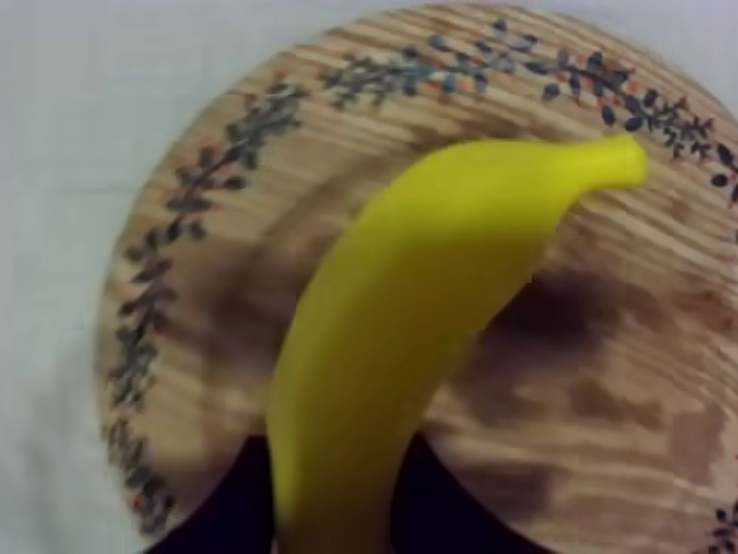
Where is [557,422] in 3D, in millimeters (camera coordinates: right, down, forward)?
(80, 60, 224)

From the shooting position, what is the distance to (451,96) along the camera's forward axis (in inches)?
8.14

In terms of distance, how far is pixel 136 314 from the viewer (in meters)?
0.230

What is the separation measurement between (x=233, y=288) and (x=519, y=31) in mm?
152

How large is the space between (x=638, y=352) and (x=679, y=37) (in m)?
0.132

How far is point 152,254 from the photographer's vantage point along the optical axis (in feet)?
0.741

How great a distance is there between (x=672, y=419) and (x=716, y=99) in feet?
0.441

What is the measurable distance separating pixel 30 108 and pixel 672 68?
294 mm

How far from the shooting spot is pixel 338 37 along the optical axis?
20.8 centimetres

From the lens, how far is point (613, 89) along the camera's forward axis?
0.646 ft

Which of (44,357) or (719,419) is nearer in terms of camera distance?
(719,419)

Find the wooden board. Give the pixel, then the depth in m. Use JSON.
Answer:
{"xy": [650, 429], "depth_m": 0.219}

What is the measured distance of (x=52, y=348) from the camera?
0.856 feet

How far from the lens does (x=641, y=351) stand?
0.216m

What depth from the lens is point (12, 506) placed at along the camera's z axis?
0.284m

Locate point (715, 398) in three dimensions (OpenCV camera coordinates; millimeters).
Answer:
(153, 52, 212)

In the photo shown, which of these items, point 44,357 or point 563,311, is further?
point 44,357
